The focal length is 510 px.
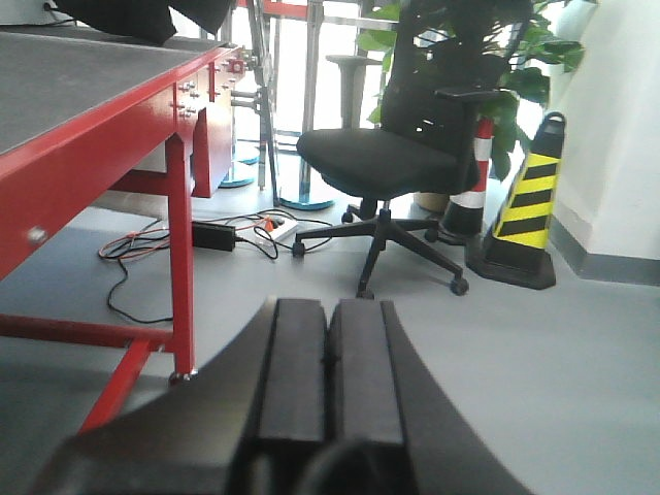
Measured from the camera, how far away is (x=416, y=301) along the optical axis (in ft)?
5.66

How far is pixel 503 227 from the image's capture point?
1.89m

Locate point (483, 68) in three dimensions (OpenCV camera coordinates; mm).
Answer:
(551, -515, 1717)

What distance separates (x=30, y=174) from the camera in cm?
48.2

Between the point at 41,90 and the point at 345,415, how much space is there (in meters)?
0.70

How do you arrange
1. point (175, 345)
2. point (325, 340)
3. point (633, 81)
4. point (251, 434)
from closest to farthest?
point (251, 434) → point (325, 340) → point (175, 345) → point (633, 81)

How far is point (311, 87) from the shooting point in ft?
7.08

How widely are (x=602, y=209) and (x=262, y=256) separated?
1.25m

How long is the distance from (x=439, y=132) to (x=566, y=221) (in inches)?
27.15

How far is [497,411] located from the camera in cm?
130.0

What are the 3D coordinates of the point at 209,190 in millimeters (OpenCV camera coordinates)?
(-281, -83, 1317)

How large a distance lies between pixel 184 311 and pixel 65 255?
88.4 centimetres

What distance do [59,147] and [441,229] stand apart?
185.6cm

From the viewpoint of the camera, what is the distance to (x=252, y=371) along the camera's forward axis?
0.282ft

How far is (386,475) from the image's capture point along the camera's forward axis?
69 millimetres

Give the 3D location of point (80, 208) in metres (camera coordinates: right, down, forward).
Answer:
(-0.297, -0.017, 0.642)

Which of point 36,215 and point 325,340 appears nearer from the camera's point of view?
point 325,340

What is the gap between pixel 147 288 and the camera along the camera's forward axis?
1680 mm

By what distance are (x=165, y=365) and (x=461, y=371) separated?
807 mm

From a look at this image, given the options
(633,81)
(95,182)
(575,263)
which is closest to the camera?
(95,182)

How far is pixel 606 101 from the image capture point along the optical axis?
1872 mm

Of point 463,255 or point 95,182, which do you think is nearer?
point 95,182

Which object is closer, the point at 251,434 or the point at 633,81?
the point at 251,434
